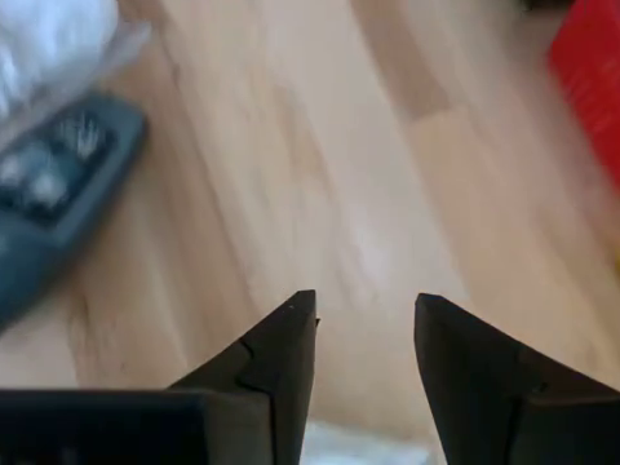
The 3D distance between pixel <379, 382> and the oval case at <23, 212> comes to 15.7 centimetres.
Pixel <379, 382> has a depth from the camera of 18.6 centimetres.
Pixel <386, 297> is more remote from the camera than the oval case at <23, 212> by 3.9 centimetres.
